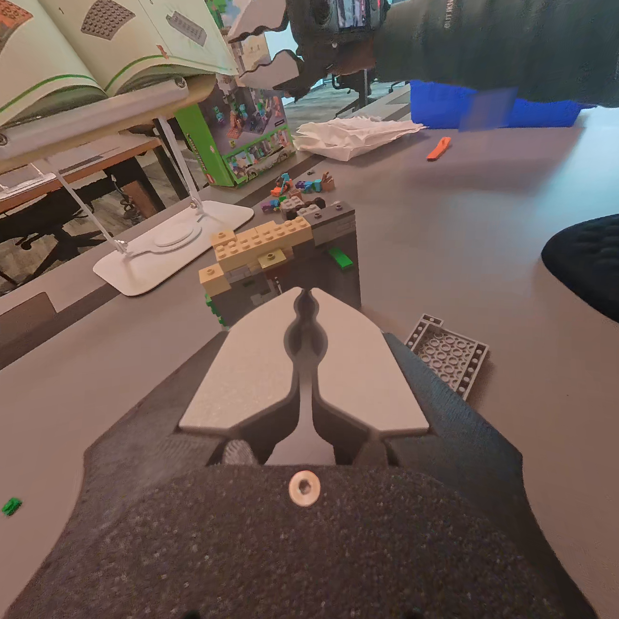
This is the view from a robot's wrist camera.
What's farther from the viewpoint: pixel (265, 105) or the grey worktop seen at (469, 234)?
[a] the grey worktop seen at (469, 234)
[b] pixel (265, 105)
[b] pixel (265, 105)
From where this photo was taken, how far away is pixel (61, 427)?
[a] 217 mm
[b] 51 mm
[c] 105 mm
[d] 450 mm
[a] 217 mm
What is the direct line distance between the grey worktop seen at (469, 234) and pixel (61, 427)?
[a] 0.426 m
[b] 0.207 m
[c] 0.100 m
[a] 0.426 m
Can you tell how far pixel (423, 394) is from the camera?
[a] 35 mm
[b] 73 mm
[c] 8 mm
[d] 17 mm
[b] 73 mm
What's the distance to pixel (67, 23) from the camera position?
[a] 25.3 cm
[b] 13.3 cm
[a] 25.3 cm
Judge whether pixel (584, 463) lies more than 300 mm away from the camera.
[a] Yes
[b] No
[b] No
